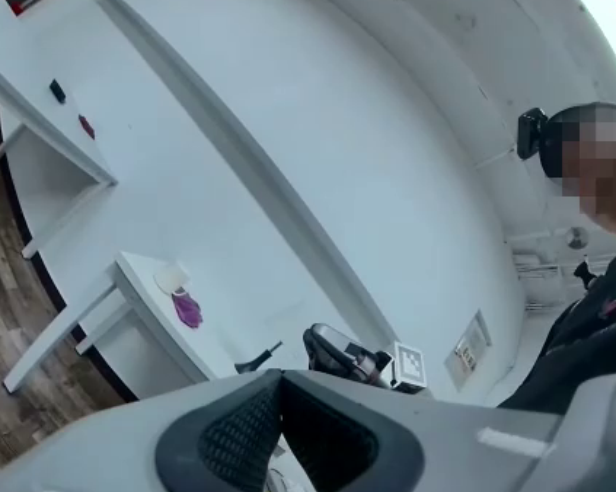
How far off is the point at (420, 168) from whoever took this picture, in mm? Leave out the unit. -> 1475
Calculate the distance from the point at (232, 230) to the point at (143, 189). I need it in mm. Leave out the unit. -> 547
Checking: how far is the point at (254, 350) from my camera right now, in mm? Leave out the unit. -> 1067
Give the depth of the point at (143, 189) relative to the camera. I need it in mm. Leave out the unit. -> 983
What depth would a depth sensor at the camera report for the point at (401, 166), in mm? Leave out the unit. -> 1410
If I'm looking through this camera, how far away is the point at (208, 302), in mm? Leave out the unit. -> 1030
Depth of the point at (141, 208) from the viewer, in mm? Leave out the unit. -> 970
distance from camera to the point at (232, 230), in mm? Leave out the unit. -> 1127
